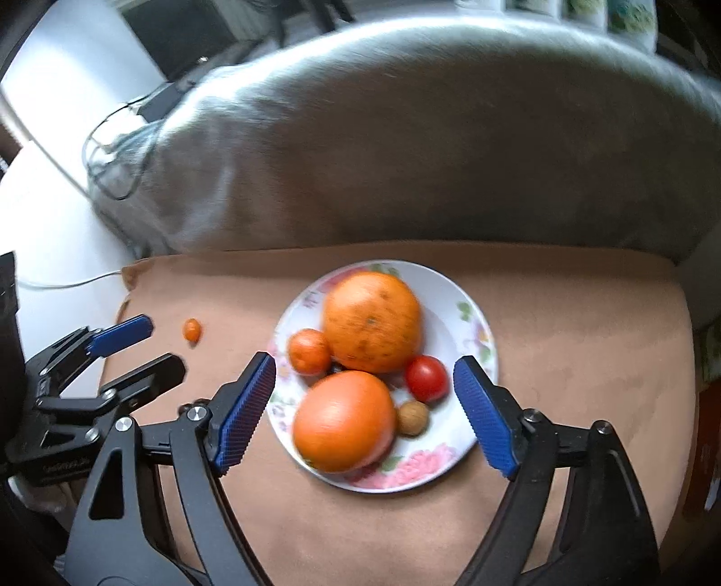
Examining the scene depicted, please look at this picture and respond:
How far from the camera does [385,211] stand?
0.698ft

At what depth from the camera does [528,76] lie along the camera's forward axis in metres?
0.091

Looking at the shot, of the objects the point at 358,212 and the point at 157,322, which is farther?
the point at 157,322

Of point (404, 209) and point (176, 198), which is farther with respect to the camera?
point (176, 198)

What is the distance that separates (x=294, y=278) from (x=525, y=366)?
0.231m

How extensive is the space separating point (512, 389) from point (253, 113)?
0.260 meters

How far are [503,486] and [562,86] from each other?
251 mm

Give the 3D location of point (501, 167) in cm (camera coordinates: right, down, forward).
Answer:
(8.8, -7.5, 15.0)

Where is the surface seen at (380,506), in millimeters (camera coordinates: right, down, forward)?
(14, 167, 162)

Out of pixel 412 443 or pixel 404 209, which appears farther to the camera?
pixel 404 209

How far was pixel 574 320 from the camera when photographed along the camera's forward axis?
172 millimetres

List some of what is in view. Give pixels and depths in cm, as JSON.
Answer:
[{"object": "floral plate", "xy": [469, 325], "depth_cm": 18.4}, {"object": "big orange fruit", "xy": [345, 422], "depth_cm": 14.4}, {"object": "red tomato", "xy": [427, 377], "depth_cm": 17.4}, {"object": "small mandarin", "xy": [309, 352], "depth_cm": 19.7}, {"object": "walnut", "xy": [412, 418], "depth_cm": 16.9}, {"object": "largest orange", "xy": [372, 321], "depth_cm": 17.3}]

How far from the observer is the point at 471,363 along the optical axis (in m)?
0.102

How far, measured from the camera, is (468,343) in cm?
18.2

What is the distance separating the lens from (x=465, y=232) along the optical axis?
216 millimetres

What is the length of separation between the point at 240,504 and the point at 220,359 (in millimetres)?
160

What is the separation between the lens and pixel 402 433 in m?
0.179

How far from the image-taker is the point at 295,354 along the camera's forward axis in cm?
19.9
